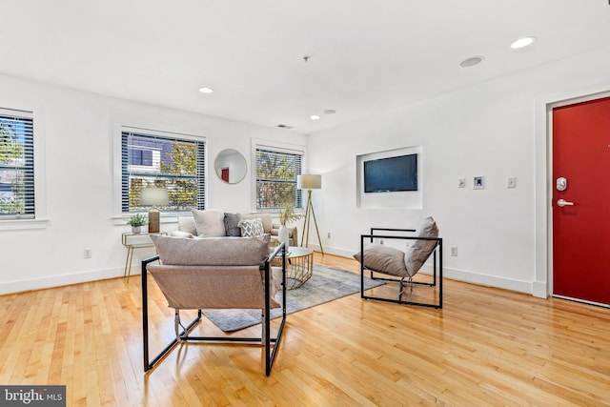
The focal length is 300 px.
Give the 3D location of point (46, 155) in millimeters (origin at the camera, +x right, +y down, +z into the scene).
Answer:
(-3000, -552, 3422)

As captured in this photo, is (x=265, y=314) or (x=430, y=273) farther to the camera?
(x=430, y=273)

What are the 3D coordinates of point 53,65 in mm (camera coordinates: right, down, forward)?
(-2511, -1382, 2951)

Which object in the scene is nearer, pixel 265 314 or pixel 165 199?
pixel 265 314

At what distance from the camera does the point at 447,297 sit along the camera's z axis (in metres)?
3.03

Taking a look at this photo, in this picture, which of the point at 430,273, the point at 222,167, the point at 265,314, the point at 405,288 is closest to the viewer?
the point at 265,314

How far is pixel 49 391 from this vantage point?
1.57 m

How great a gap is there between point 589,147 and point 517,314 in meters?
1.70

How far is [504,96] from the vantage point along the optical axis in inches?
129

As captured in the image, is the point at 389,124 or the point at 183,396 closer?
the point at 183,396

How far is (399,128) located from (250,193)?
2682mm

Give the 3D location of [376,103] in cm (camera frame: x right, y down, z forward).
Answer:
(100, -141, 415)

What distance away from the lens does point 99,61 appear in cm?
286

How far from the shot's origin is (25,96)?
3312 mm

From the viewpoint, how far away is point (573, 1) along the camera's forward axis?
2.03 m

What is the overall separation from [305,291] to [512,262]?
90.0 inches

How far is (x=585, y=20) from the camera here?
2246 mm

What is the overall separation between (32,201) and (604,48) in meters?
6.03

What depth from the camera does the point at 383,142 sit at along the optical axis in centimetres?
459

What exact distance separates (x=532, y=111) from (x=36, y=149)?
17.9 ft

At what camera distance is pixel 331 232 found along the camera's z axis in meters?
5.49

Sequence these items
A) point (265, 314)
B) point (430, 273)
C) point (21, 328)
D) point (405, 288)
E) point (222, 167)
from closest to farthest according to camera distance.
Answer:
point (265, 314) < point (21, 328) < point (405, 288) < point (430, 273) < point (222, 167)

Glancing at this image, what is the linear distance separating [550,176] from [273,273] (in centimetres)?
295
